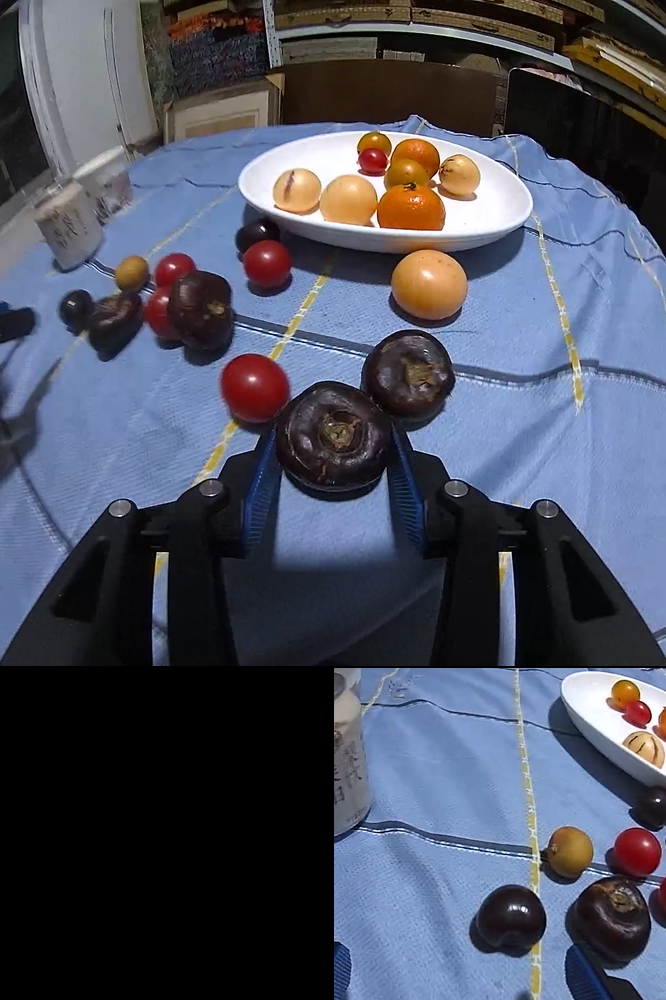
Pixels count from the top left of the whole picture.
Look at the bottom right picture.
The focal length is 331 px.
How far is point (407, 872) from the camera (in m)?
0.187
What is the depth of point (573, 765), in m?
0.260
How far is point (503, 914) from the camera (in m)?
0.149
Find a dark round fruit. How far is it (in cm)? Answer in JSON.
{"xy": [510, 919], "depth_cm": 14.8}
